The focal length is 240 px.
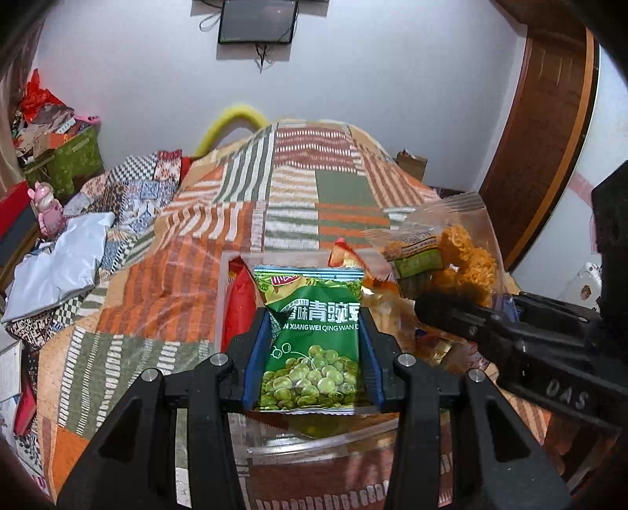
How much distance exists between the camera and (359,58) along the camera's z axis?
107.6cm

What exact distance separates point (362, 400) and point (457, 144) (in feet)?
7.067

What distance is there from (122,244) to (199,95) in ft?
3.507

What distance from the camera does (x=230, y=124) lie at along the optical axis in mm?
1224

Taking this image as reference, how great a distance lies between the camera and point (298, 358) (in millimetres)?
97

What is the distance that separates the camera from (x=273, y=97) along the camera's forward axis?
118.3 centimetres

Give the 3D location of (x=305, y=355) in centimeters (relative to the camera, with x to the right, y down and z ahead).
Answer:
(-0.4, 4.4, 9.7)

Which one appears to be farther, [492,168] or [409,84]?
[492,168]

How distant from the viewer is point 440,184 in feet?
6.210

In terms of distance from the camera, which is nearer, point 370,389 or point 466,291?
point 370,389

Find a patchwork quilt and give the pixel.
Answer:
(298, 188)

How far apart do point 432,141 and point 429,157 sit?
141 millimetres

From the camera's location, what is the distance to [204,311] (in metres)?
0.228

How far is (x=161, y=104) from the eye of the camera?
1007mm

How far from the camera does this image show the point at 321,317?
106 millimetres

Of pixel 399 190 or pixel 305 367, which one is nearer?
pixel 305 367

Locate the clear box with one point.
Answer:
(314, 439)

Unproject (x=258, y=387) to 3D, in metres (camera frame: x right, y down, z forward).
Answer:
(-0.021, 0.051, 0.079)
